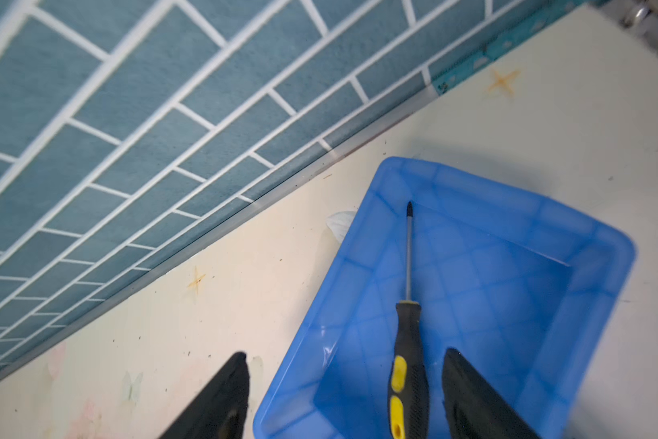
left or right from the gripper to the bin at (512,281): right
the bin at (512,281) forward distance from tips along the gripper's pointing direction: 0.082 metres
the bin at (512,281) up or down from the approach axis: down
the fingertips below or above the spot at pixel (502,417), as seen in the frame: above
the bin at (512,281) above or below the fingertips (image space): above
